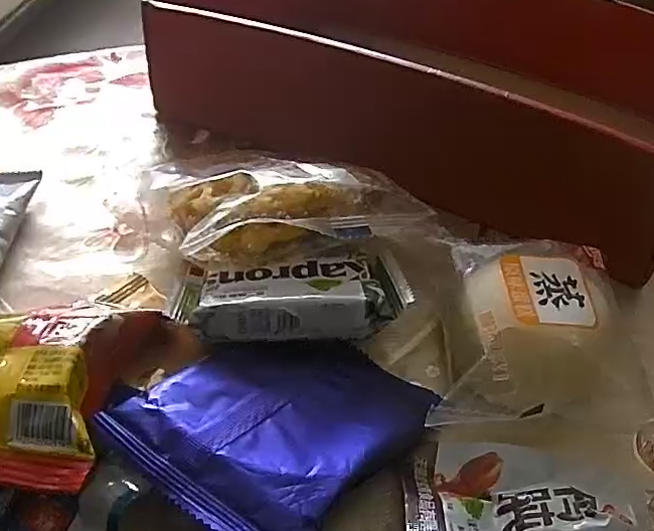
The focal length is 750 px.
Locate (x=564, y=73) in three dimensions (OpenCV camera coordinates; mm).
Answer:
(144, -121, 436)

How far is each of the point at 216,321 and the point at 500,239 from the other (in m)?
0.138

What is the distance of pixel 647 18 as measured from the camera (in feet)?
1.306

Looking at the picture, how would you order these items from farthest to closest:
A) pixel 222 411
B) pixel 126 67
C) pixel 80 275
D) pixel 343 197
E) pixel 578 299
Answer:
pixel 126 67
pixel 80 275
pixel 343 197
pixel 578 299
pixel 222 411

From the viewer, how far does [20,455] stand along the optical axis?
0.660 ft

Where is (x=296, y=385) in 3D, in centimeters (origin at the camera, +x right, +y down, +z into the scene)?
(-1.0, 3.9, 24.3)

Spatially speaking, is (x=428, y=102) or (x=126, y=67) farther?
(x=126, y=67)

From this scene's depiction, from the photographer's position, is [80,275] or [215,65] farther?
[215,65]

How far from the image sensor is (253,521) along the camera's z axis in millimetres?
196

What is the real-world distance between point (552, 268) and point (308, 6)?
296 millimetres

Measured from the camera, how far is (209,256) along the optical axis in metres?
0.263

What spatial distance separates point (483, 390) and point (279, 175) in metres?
0.106

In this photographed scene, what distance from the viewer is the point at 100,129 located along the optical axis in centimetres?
39.8

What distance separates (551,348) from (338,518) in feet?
0.287

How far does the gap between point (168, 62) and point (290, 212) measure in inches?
6.40

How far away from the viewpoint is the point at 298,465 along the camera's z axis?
0.692 ft

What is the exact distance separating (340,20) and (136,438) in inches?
13.97

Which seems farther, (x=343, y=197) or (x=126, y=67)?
(x=126, y=67)

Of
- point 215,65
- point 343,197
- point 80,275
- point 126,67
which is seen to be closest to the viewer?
point 343,197

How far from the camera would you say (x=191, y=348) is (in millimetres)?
261

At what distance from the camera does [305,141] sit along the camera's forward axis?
362 millimetres

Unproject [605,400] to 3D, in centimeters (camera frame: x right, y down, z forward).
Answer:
(10.5, 4.9, 26.5)

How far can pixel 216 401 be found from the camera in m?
0.229
